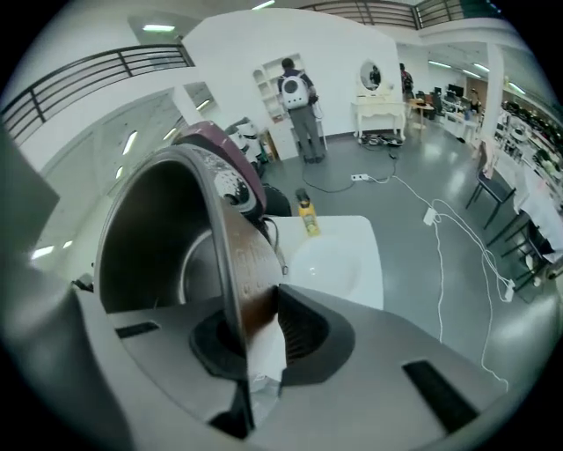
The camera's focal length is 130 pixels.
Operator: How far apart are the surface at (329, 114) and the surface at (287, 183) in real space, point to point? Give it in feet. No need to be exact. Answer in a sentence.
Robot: A string stretched from the surface at (329, 114) to the surface at (287, 183) would measure 6 feet.
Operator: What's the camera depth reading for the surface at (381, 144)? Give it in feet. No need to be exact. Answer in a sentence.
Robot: In camera coordinates, the surface at (381, 144) has a depth of 6 feet.
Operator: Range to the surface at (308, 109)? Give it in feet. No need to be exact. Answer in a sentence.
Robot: The photo places the surface at (308, 109) at a depth of 5 feet.
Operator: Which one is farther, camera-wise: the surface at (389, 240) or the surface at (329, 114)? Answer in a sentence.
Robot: Of the surface at (389, 240) and the surface at (329, 114), the more distant from the viewpoint is the surface at (329, 114).
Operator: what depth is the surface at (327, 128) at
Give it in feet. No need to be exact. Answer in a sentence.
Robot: The distance between the lens and the surface at (327, 128) is 8 feet.
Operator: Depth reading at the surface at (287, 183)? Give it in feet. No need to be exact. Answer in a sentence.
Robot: Along the camera's viewing axis, the surface at (287, 183) is 7 feet out.
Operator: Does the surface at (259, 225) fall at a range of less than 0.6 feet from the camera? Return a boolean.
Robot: false
